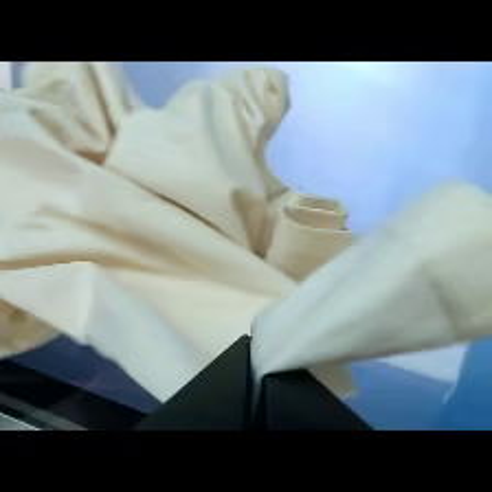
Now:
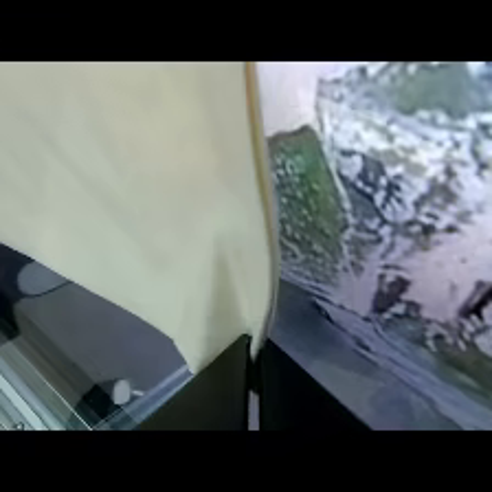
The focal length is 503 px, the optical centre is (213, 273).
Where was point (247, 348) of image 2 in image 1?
on the gripper
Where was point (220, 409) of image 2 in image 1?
on the gripper
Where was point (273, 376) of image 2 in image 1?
on the gripper
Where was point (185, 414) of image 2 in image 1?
on the gripper
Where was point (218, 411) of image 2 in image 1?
on the gripper
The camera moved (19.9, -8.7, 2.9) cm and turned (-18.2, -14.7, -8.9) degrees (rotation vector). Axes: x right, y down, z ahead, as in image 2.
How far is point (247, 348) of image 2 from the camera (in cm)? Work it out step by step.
Same point in image 1: it moves with the camera, so can't triangulate
Depth by eye ≈ 15.1 cm
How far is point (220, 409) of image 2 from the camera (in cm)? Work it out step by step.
Same point in image 1: it moves with the camera, so can't triangulate
Depth by eye ≈ 11.2 cm
